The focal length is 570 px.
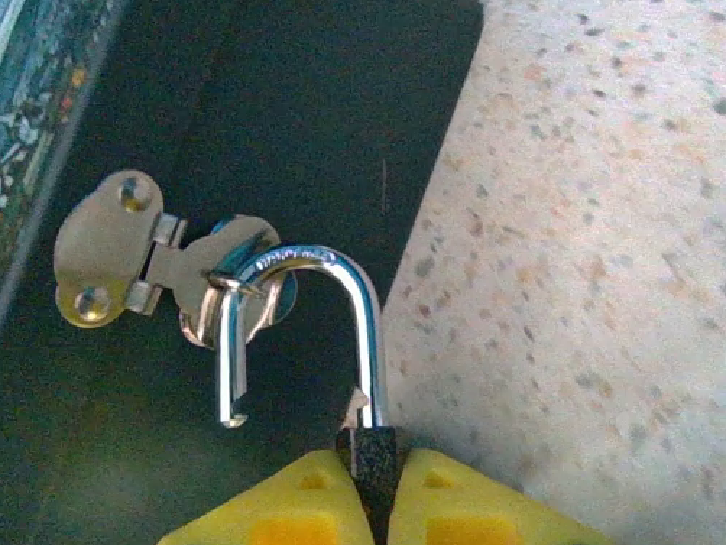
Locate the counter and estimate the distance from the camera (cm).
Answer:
[663,211], 9.5 cm

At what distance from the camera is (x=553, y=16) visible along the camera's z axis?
0.395ft

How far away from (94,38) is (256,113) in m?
0.027

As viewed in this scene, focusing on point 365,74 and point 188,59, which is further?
point 365,74

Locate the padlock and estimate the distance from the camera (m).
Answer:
(369,341), 0.090 m

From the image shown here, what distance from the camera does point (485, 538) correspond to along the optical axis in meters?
0.071

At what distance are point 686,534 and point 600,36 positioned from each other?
91 millimetres

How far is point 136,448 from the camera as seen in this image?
9.2cm

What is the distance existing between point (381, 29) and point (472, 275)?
0.052 m

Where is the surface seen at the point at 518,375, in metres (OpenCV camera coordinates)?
(0.029, 0.019, 0.104)

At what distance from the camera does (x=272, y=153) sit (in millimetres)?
99

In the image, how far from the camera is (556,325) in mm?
102

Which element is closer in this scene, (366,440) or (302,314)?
(366,440)

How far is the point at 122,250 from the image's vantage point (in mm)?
81

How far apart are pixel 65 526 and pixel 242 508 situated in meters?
0.035

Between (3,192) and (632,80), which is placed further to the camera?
(632,80)

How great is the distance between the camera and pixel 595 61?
0.364 feet

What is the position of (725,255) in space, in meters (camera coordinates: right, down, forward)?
(0.057, -0.003, 0.087)

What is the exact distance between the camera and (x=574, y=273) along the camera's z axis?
4.02 inches
